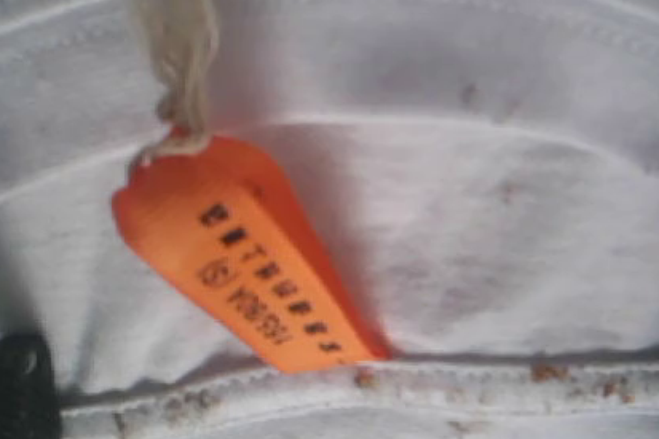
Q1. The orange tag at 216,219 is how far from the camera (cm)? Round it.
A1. That's 9 cm.

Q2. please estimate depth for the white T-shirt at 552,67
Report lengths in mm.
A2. The camera is 89 mm from the white T-shirt at 552,67.

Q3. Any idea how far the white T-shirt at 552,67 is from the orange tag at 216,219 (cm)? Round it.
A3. Roughly 4 cm in a straight line.

